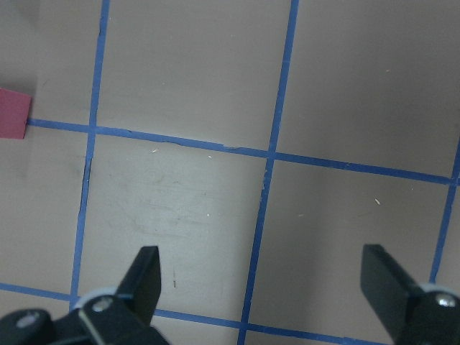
**Is the pinkish-red block less than 90 centimeters away from the gripper tips or not?**
Yes.

